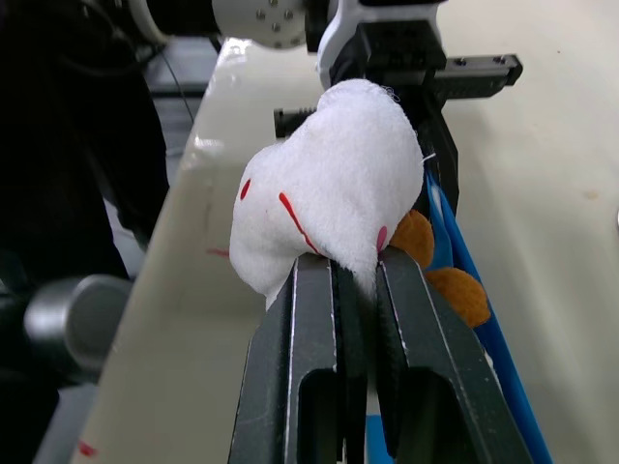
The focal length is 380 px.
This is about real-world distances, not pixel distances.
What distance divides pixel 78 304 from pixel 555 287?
358 mm

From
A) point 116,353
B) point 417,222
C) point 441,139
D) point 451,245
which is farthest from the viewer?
point 116,353

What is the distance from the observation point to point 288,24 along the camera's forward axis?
23.2 cm

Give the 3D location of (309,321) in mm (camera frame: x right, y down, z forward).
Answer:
(0, 16, 64)

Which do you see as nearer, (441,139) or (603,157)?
(441,139)

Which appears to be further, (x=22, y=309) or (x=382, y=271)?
(x=22, y=309)

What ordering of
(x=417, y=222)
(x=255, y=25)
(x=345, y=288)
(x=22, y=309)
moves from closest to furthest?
(x=345, y=288), (x=417, y=222), (x=255, y=25), (x=22, y=309)

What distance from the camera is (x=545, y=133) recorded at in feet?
0.94

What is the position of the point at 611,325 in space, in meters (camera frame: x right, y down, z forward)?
(0.155, 0.049, 0.191)

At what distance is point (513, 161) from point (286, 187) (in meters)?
0.24

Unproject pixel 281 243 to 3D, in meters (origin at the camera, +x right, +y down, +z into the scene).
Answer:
(-0.007, 0.003, 0.092)

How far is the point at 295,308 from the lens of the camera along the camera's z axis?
2.60 inches

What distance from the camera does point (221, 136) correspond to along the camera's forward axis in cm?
30.1

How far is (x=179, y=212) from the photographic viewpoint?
0.25 meters

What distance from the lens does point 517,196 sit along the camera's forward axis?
0.810 feet

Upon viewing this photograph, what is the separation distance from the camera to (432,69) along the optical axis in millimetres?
165

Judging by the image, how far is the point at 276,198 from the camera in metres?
0.09

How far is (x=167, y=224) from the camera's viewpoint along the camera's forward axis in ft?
0.80

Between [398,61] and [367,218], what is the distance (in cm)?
10.9

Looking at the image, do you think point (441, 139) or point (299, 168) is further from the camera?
point (441, 139)

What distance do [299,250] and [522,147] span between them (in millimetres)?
257

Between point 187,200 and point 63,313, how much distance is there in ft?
0.54
